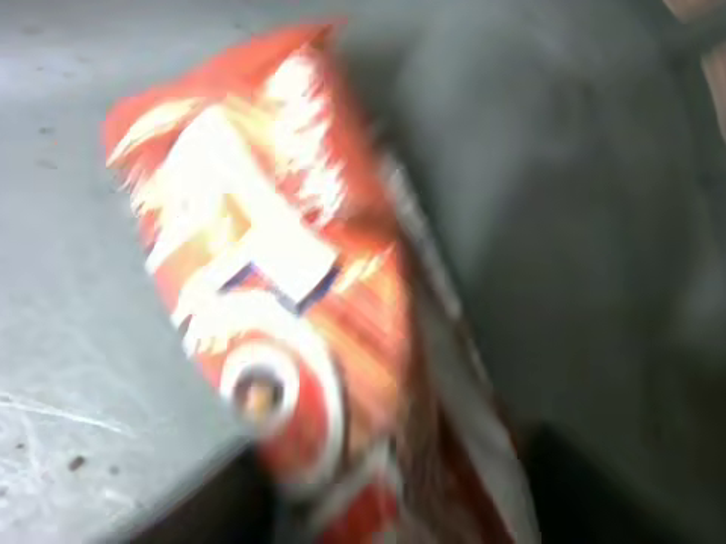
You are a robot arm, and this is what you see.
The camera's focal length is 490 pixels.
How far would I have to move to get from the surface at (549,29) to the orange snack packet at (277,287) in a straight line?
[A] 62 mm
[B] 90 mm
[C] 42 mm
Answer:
[B] 90 mm
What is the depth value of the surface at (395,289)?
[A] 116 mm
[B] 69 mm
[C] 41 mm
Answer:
[B] 69 mm
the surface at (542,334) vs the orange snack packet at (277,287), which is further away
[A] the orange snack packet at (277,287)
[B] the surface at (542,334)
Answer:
[B] the surface at (542,334)
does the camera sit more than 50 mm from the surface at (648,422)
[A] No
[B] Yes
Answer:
[B] Yes
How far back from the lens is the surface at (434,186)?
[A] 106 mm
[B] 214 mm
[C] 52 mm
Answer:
[A] 106 mm
